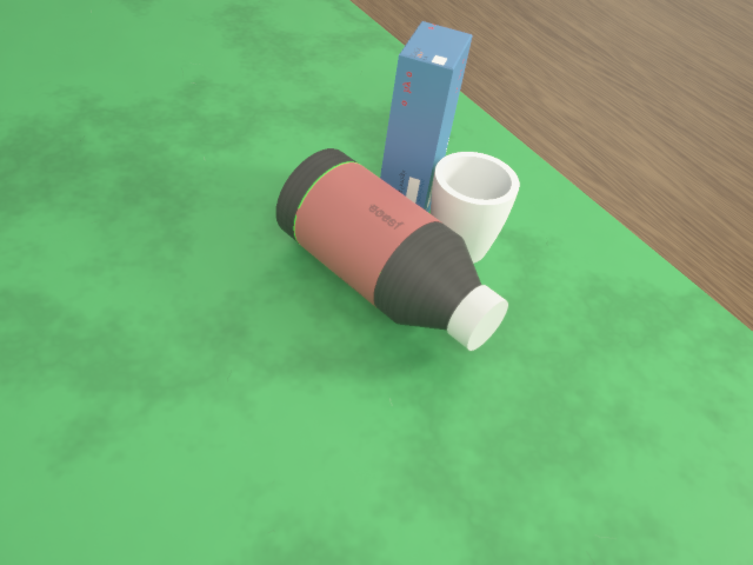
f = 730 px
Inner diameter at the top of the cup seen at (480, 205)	3.8 cm
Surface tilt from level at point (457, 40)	0°
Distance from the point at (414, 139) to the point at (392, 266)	8.1 cm
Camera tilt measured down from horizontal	45°
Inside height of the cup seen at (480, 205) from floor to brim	4.6 cm
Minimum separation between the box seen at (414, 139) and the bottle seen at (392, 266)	0.6 cm
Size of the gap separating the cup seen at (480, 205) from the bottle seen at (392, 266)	1.1 cm
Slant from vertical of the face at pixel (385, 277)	24°
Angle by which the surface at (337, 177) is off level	11°
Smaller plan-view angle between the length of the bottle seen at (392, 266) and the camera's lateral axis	45°
